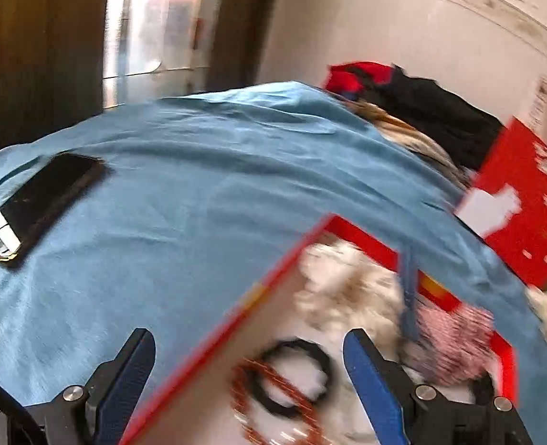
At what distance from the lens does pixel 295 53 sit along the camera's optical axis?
92.3cm

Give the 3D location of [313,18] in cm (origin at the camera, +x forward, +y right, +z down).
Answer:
(82.4, 15.1, -70.0)

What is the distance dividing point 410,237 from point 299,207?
0.491 feet

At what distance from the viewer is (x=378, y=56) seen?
29.82 inches

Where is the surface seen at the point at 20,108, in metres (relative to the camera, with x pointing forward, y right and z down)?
(0.462, -0.582, -0.295)

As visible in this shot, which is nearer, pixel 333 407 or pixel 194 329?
pixel 333 407

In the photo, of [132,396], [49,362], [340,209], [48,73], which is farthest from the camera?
[48,73]

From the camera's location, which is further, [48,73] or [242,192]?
[48,73]

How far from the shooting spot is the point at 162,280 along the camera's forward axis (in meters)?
0.204

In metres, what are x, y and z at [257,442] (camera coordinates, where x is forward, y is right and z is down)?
(0.127, -0.006, 0.119)

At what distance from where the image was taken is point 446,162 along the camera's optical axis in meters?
0.542

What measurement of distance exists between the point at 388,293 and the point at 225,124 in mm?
357

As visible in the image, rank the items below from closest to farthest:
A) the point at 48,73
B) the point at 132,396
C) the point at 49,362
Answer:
the point at 132,396, the point at 49,362, the point at 48,73

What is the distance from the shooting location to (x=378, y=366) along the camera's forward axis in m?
0.082

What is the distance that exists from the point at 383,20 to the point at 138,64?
0.730 meters

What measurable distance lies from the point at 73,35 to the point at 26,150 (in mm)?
409

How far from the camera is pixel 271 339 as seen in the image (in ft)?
0.616

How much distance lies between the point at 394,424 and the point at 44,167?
37.2 cm

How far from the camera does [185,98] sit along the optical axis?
1.559 feet

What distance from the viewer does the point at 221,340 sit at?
0.166 metres

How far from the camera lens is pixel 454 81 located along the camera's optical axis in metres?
0.643

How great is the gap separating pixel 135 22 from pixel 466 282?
903 mm
